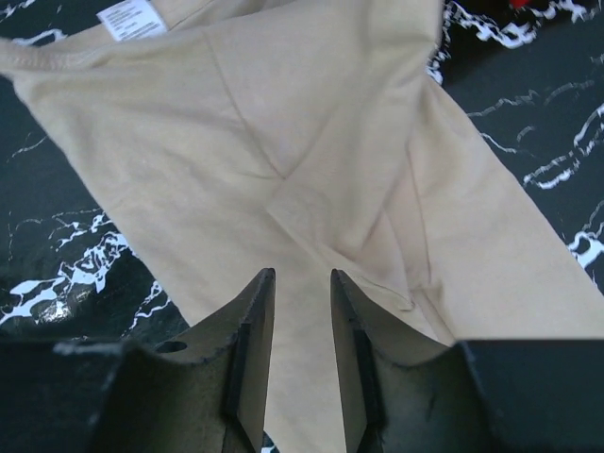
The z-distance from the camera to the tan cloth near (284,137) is 8.8 in.
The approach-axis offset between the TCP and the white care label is 6.5 in.
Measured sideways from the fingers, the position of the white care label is 4.1 in left.
